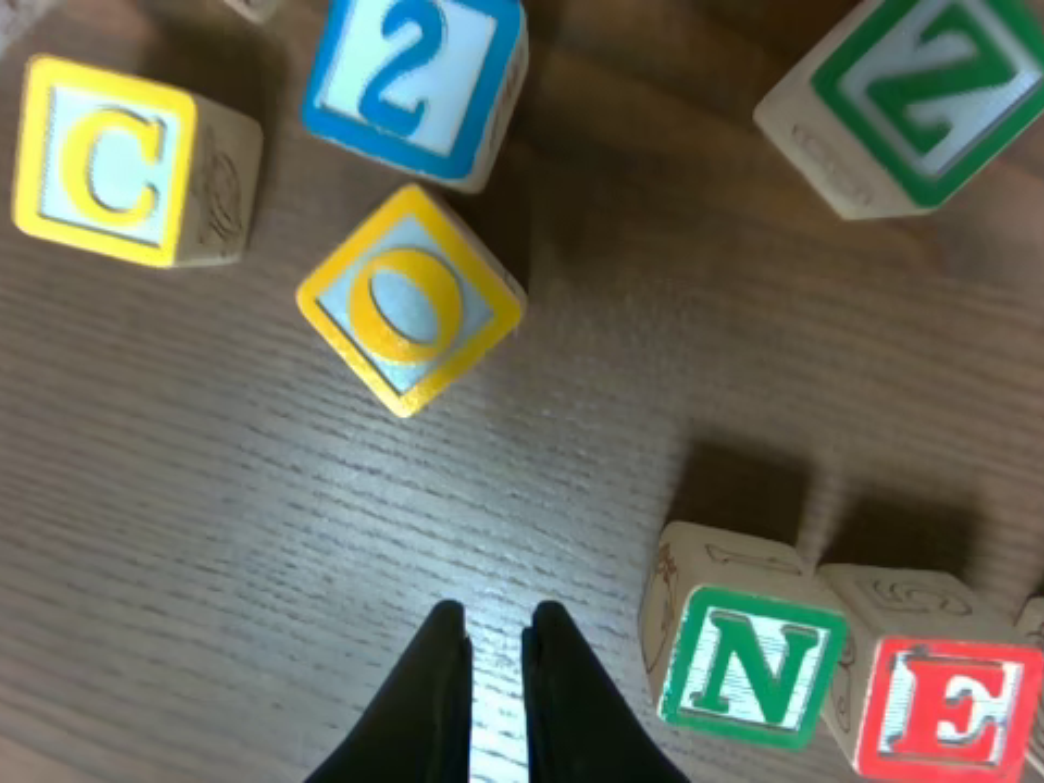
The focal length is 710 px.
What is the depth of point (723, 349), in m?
0.149
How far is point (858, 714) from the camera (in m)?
0.133
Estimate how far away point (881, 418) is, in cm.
14.9
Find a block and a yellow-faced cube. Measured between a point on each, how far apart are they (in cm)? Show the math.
Block: pixel (931, 77), depth ≈ 10.8 cm
Yellow-faced cube: pixel (409, 301), depth ≈ 12.1 cm
Gap across the image ≈ 8.8 cm
Depth gap = 12.1 - 10.8 = 1.3 cm
Distance = sqrt(gap across the image^2 + depth gap^2) = sqrt(8.8^2 + 1.3^2) = 8.9 cm
